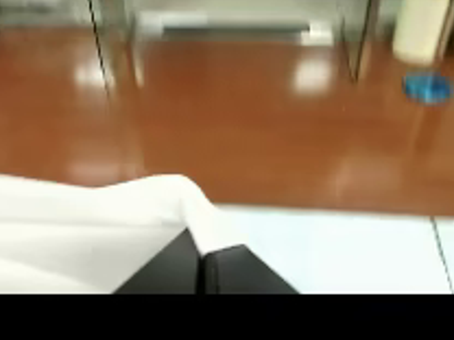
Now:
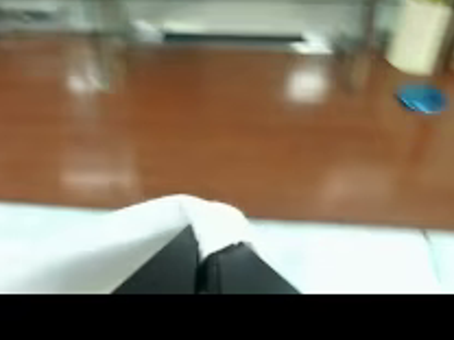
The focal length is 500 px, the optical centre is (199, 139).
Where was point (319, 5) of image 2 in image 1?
out of view
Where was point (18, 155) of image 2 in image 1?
[24, 149]
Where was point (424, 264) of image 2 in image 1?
[431, 252]
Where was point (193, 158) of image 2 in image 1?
[198, 149]
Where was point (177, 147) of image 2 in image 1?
[182, 138]
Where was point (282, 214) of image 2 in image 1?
[288, 204]
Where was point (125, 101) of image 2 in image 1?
[129, 93]
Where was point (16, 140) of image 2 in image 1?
[21, 133]
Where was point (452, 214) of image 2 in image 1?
out of view
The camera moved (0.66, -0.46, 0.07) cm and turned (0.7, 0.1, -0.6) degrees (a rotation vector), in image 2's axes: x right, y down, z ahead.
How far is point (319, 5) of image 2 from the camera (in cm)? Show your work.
Same point in image 1: out of view, so can't triangulate
Estimated depth ~ 114.0 cm
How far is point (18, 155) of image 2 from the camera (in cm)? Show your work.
Same point in image 1: (24, 149)
Lens distortion: small
With the camera's turn undone = (24, 149) rotated by (-0.7, -0.1, 0.6) degrees = (23, 153)
Parallax in x = 23 - 18 = 5 px, too small to triangulate
Estimated depth ~ 86.7 cm
